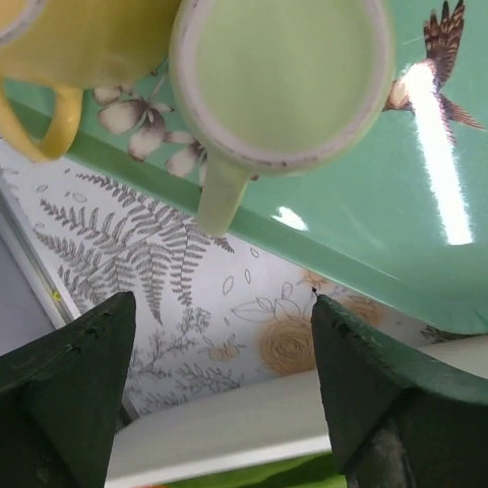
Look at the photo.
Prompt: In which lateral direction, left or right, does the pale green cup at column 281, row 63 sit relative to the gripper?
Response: right

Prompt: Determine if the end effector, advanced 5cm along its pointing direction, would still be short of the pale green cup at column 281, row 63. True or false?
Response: False.

